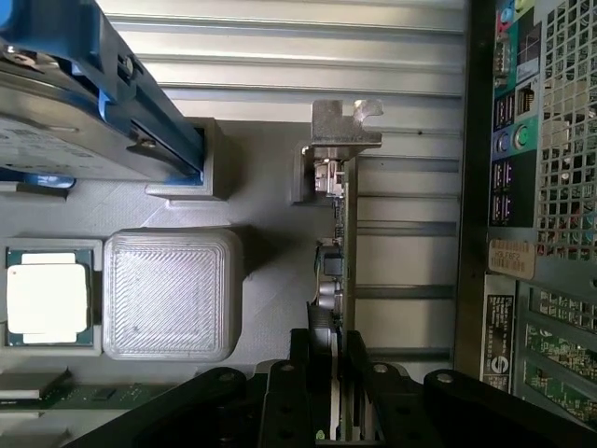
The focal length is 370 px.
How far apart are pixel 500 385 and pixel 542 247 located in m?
0.094

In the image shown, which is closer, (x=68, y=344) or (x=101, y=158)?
(x=101, y=158)

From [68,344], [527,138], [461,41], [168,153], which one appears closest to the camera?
[168,153]

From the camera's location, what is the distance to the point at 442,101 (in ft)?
0.732

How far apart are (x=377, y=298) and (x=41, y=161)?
0.186m

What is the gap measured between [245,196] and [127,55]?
138mm

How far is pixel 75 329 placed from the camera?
19.6 centimetres

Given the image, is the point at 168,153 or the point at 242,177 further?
the point at 242,177

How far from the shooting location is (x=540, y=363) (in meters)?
0.203

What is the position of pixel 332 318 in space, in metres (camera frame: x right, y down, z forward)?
(0.014, 0.036, 0.145)

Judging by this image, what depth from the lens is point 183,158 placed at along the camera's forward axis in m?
0.145

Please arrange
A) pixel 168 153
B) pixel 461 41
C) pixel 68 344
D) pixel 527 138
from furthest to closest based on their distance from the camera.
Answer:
pixel 461 41
pixel 68 344
pixel 527 138
pixel 168 153

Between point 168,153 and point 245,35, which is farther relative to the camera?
point 245,35

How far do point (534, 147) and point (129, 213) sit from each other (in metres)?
0.214

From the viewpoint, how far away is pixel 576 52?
0.147 metres

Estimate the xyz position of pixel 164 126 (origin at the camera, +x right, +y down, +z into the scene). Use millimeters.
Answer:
(-41, -31, 112)

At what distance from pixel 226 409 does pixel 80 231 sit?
164 mm

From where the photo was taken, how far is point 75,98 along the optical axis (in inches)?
3.16

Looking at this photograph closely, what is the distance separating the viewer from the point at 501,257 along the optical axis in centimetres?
19.5

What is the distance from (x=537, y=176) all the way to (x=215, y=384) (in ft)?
0.540

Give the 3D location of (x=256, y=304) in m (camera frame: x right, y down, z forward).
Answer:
(-0.025, 0.045, 0.216)

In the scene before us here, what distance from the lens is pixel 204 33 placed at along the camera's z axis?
219 mm

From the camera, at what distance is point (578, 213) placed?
145 mm
